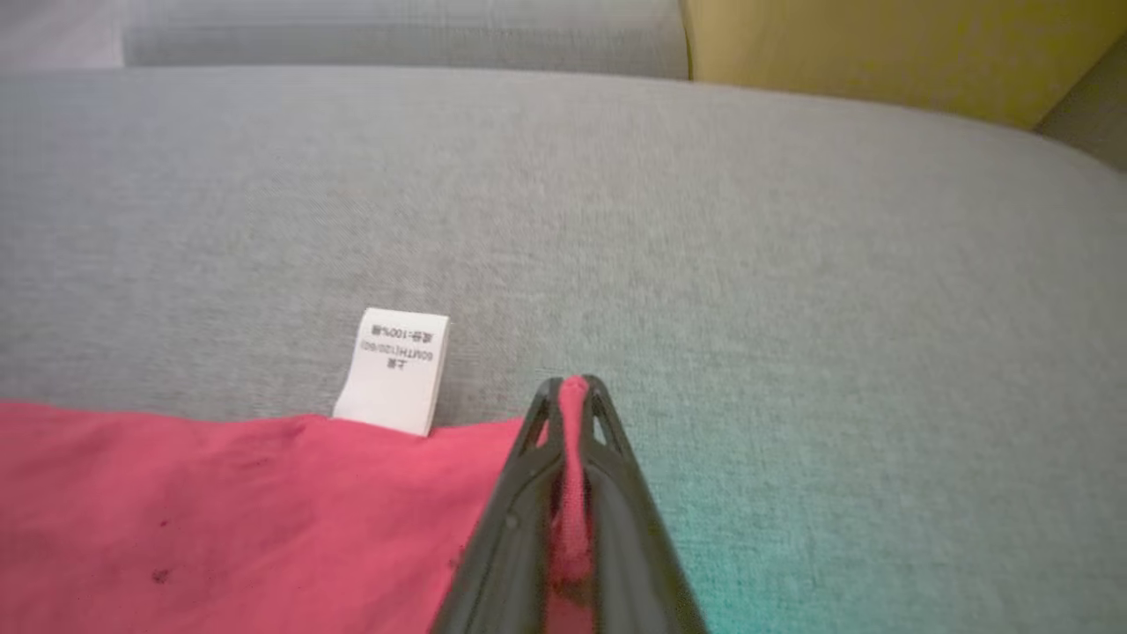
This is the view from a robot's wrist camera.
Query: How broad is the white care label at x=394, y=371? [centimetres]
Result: 2.5 cm
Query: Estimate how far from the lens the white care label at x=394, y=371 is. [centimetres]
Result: 11.6 cm
